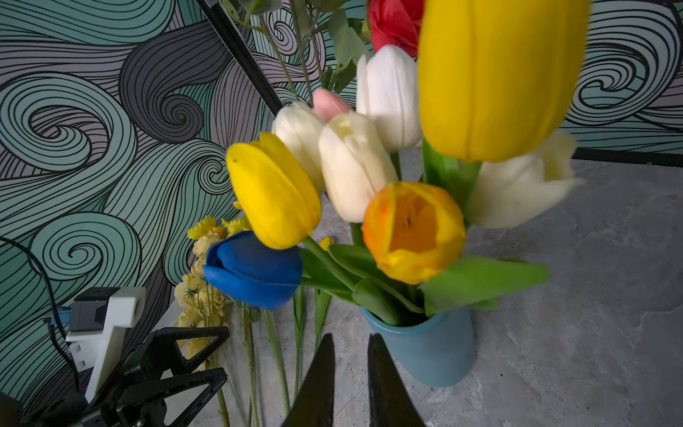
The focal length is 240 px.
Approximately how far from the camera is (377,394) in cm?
6.6

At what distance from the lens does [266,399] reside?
1.208 feet

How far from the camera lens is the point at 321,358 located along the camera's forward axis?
0.080m

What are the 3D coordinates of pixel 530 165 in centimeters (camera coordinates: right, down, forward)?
(5.4, -1.3, 7.1)

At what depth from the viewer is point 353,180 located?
0.090 m

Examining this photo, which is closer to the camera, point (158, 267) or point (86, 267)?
point (86, 267)

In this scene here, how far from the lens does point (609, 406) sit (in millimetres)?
241

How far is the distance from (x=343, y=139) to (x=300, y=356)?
0.390 metres

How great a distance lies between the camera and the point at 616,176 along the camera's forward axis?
35.5 cm

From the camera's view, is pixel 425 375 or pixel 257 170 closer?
pixel 257 170

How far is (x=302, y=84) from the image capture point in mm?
630

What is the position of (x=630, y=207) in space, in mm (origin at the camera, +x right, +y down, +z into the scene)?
(386, -4, 326)

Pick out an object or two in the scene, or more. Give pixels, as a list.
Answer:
- blue vase (436, 347)

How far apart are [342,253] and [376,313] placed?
54 mm

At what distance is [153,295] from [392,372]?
0.688 meters

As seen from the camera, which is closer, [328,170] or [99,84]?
[328,170]

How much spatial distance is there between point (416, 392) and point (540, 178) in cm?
32.5

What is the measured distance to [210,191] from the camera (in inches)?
24.28
